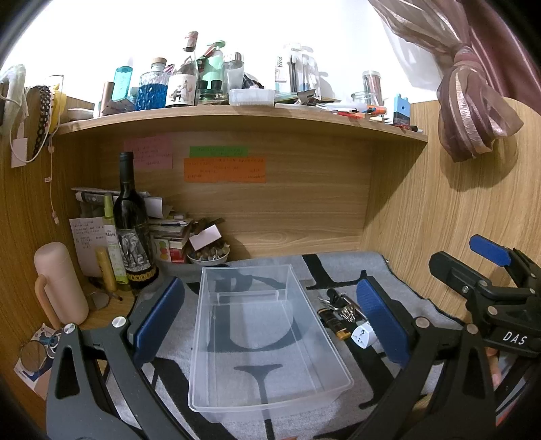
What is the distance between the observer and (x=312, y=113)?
28.4 centimetres

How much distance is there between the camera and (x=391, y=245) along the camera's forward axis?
0.480 m

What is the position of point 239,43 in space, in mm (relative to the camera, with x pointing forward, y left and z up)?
(411, 85, 477)

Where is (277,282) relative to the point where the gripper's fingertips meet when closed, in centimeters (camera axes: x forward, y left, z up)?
(25.2, -1.4, -8.5)

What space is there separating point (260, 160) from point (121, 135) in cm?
38.2

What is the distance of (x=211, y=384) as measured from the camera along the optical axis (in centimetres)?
20.0

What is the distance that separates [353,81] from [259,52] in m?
0.290

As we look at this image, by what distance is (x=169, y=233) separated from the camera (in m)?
0.404

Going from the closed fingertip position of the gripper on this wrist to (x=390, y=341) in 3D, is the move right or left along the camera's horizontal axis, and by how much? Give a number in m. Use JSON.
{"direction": "right", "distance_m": 0.051}

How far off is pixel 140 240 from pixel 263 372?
0.986 feet

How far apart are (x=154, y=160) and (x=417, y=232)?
65.8cm

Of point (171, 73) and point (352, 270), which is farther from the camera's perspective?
point (352, 270)

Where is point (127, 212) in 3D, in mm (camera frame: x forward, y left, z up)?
(306, 254, 11)

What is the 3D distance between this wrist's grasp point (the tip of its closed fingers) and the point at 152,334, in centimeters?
8.2

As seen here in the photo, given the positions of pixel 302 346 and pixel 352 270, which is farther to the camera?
pixel 352 270

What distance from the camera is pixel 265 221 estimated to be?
0.557m

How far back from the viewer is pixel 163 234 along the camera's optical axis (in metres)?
0.398

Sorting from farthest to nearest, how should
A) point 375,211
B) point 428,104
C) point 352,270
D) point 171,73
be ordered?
1. point 375,211
2. point 352,270
3. point 428,104
4. point 171,73

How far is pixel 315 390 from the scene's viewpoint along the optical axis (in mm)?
198

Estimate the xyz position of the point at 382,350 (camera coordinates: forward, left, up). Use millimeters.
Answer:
(250, -181, -213)

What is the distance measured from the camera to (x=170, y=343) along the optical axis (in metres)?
0.255

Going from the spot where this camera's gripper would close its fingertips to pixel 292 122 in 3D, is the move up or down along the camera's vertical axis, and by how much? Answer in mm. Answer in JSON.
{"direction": "up", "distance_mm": 198}

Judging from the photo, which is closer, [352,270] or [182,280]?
[182,280]

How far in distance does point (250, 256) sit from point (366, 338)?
1.269 feet

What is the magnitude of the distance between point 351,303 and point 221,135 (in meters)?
0.472

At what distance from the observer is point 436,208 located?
0.331 m

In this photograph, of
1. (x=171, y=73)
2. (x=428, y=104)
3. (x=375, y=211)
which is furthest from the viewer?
(x=375, y=211)
